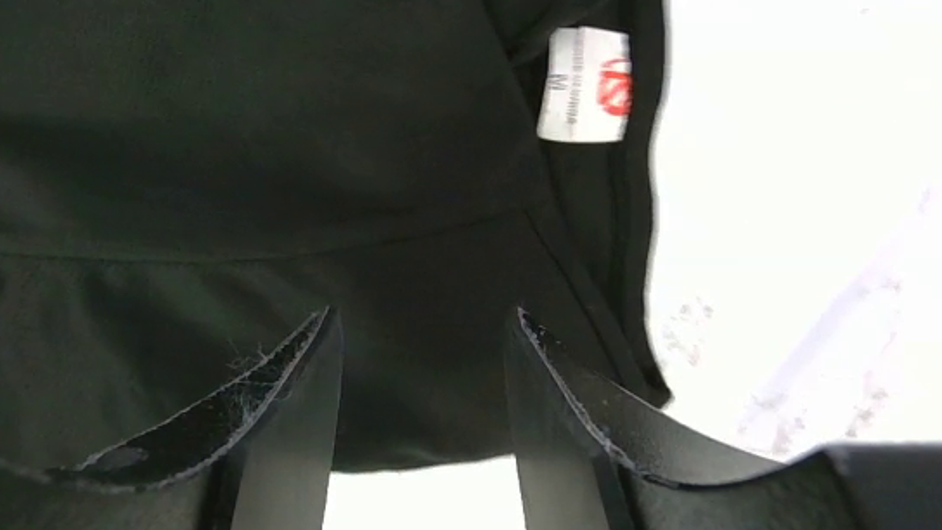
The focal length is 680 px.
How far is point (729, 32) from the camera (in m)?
0.190
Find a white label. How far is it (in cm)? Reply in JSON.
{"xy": [587, 82], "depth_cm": 18.6}
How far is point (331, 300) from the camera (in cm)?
18.9
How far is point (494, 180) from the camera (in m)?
0.187
